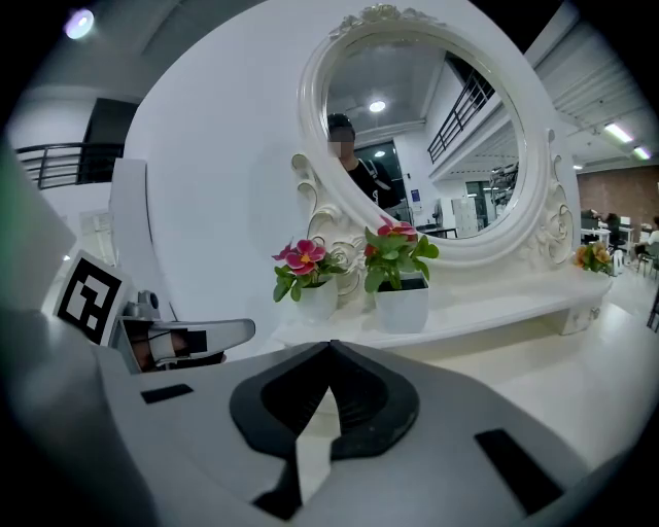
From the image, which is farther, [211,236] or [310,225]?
[211,236]

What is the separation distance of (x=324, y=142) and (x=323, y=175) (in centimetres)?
6.6

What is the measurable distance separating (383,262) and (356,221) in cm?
11.8

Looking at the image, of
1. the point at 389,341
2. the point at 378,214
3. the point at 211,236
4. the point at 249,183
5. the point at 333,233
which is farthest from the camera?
the point at 211,236

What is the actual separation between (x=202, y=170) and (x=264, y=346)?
594 millimetres

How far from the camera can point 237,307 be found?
0.480 meters

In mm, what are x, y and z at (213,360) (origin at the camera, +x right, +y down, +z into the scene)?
(-114, 95, 116)

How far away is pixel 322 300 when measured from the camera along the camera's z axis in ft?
0.817

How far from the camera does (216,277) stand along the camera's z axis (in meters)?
0.478

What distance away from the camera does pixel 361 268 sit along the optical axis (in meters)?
0.297

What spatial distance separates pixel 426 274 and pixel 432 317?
69 mm

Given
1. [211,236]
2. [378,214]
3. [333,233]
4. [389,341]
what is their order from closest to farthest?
[389,341]
[378,214]
[333,233]
[211,236]

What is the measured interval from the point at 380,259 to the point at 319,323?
0.155 meters

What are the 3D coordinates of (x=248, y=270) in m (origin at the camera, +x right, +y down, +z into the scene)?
(-0.243, 0.020, 0.432)

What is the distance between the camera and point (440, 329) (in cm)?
16.8

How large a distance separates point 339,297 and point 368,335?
0.408 feet

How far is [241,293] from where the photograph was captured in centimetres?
46.1

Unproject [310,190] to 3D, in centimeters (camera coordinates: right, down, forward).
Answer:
(-3.9, -14.3, 28.8)

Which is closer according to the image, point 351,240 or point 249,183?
point 351,240

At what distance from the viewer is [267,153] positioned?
325mm

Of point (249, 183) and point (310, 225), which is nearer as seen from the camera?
point (310, 225)

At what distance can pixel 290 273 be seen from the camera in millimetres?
237

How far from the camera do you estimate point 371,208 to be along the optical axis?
0.252m
